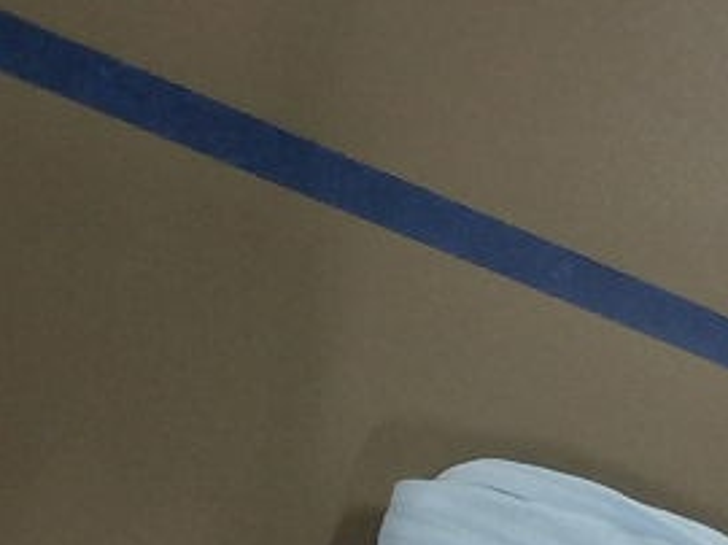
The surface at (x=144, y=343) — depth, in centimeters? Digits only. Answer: 22.5
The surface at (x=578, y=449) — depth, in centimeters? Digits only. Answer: 23.6
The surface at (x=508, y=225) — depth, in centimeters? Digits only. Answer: 23.8
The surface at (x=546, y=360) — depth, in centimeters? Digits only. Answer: 23.7
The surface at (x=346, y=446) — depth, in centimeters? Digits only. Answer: 22.8
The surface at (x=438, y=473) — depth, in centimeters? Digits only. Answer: 23.0
